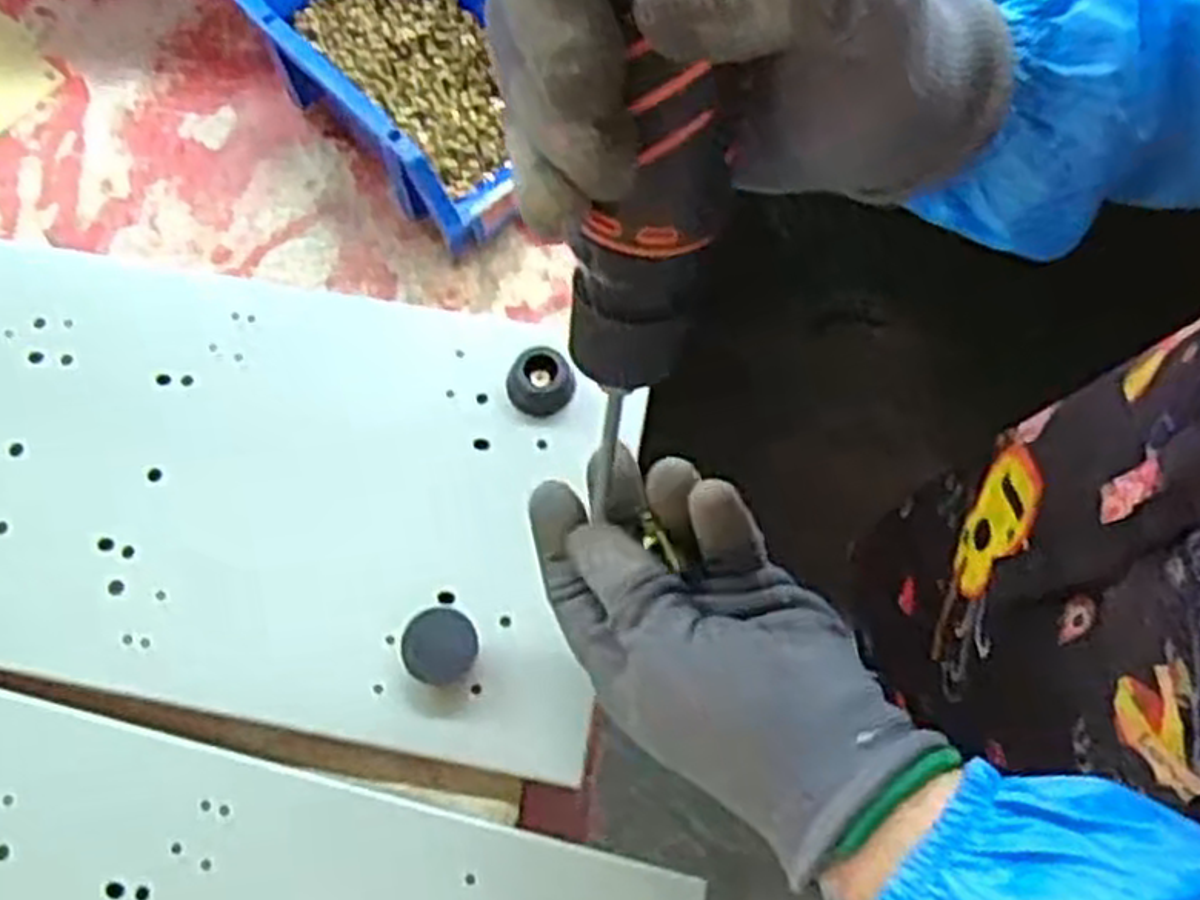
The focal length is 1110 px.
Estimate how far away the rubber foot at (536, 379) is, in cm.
49.8
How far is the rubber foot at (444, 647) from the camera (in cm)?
45.4
